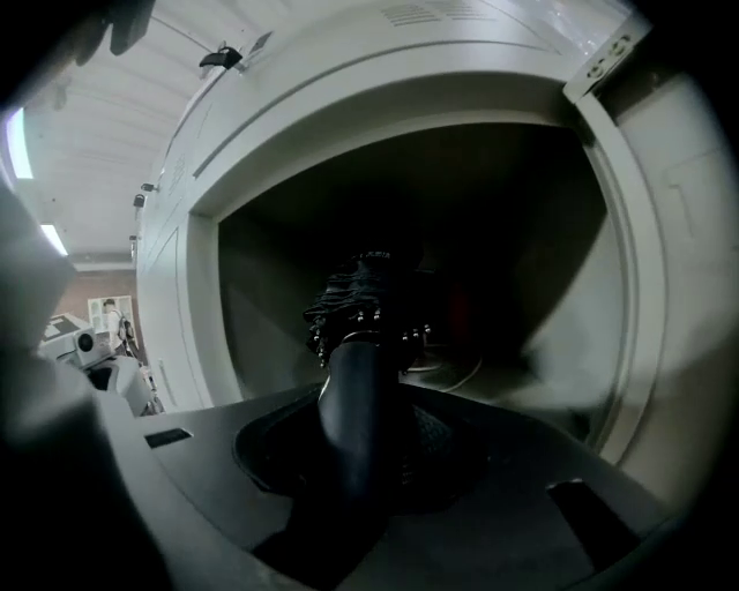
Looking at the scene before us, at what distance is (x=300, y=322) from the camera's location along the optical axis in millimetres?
251

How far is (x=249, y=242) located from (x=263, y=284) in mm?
51

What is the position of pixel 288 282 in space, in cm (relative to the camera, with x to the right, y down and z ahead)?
(-11.1, -1.6, 23.1)

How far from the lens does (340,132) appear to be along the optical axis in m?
0.065

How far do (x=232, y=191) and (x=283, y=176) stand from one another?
0.040 metres

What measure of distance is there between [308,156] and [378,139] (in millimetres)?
37

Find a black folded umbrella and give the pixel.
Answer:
(360,289)

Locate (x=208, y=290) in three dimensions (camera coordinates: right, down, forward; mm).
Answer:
(-124, -3, 108)

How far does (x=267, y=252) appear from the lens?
19.5cm

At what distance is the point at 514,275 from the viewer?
0.213 m

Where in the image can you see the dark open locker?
(497, 232)

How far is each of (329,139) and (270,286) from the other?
180mm

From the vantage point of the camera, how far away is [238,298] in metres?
0.155

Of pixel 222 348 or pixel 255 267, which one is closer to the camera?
pixel 222 348

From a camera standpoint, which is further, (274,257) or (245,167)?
(274,257)

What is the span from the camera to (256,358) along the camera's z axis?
0.544 ft

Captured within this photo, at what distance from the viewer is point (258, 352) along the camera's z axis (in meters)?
0.169

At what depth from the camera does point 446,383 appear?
0.197 metres
